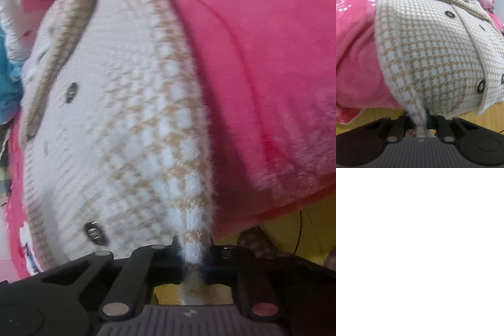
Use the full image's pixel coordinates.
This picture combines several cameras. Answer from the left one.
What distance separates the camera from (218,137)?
146 millimetres

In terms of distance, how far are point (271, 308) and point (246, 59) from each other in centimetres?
12.8

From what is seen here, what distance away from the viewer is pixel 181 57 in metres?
0.127

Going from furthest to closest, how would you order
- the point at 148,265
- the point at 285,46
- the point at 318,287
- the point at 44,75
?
the point at 44,75 → the point at 285,46 → the point at 148,265 → the point at 318,287

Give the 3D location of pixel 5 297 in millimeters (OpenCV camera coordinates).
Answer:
(-47, 35, 54)

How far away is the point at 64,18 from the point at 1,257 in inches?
43.83

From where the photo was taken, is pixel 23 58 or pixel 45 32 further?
pixel 23 58

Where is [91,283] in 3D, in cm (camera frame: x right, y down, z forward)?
(-2.4, 3.4, 6.8)

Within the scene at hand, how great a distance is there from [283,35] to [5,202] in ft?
3.730

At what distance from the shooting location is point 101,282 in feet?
0.241

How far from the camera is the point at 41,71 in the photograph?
33.7 cm

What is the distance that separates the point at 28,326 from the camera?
4.6 centimetres

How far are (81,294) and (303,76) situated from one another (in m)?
0.131

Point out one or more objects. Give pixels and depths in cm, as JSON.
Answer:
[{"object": "pink blanket", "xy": [322, 86], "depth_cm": 10.3}]

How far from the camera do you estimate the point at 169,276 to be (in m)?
0.088

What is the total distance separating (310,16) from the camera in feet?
0.328

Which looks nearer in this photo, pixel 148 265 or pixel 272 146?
pixel 148 265

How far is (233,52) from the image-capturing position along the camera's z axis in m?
0.139
